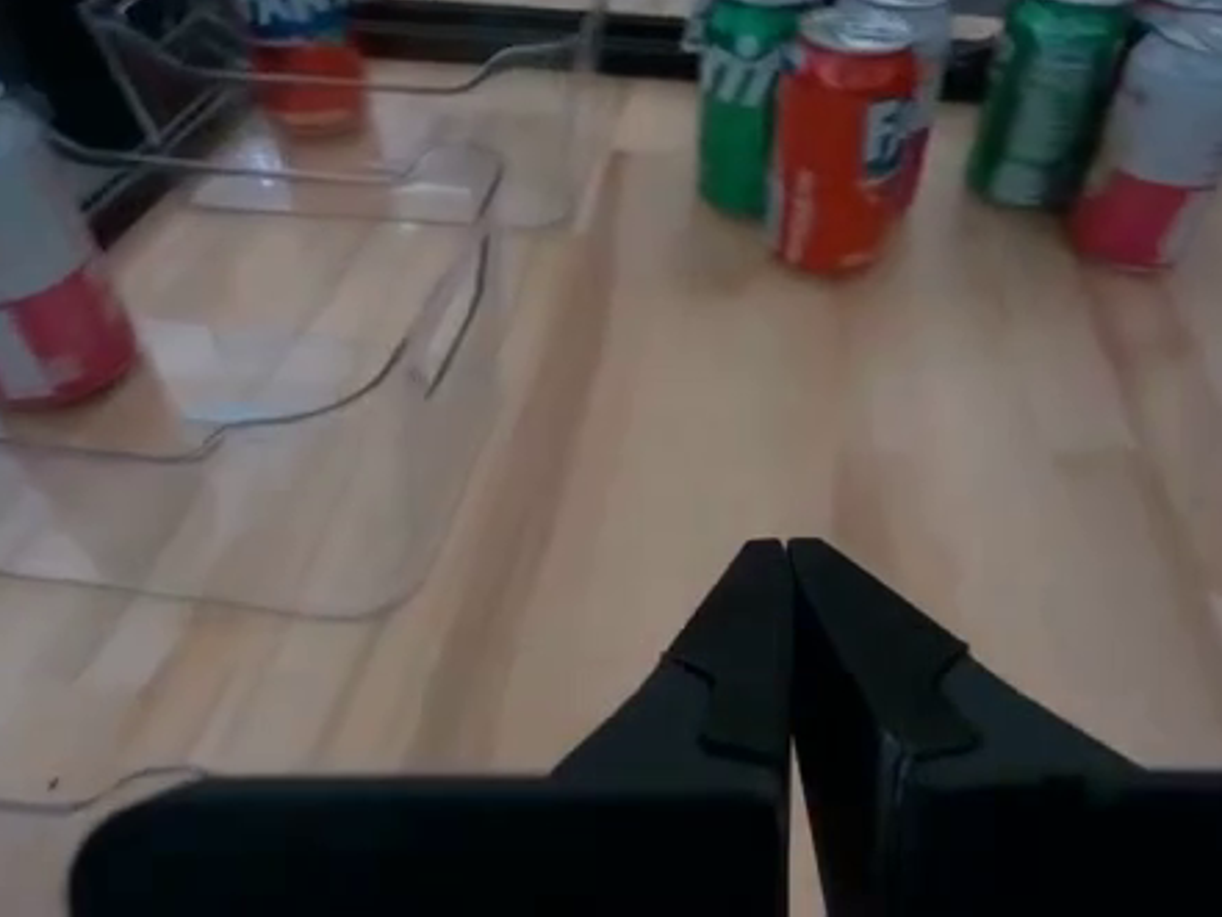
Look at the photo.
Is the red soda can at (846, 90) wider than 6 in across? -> No
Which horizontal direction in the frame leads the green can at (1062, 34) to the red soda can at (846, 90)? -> left
